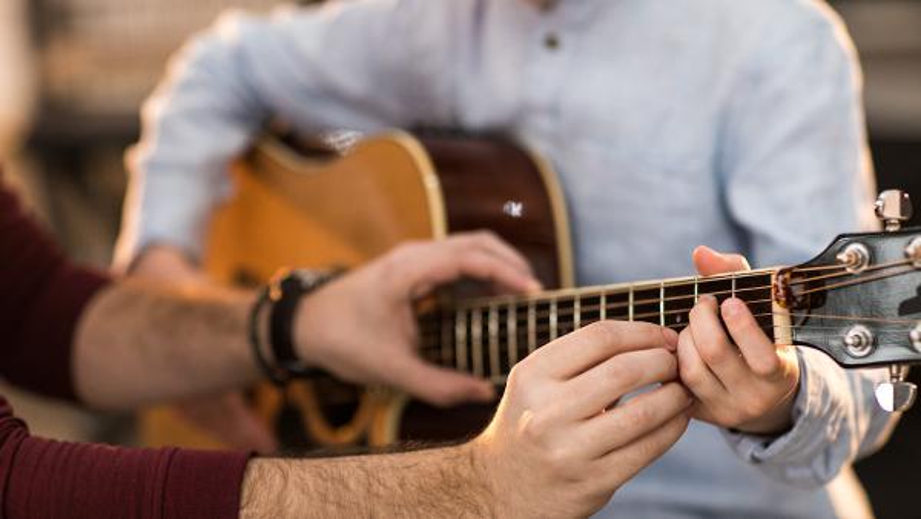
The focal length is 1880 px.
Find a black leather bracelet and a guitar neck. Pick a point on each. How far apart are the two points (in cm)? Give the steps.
Black leather bracelet: at (284, 321), depth ≈ 129.8 cm
Guitar neck: at (573, 309), depth ≈ 112.5 cm
Offset across the image ≈ 18.9 cm
Depth offset = 129.8 − 112.5 = 17.3 cm
Distance = √(offset across the image² + depth offset²) = √(18.9² + 17.3²) = 25.6 cm
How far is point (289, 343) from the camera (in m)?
1.301
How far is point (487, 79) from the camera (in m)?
1.350
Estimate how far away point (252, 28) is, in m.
1.532
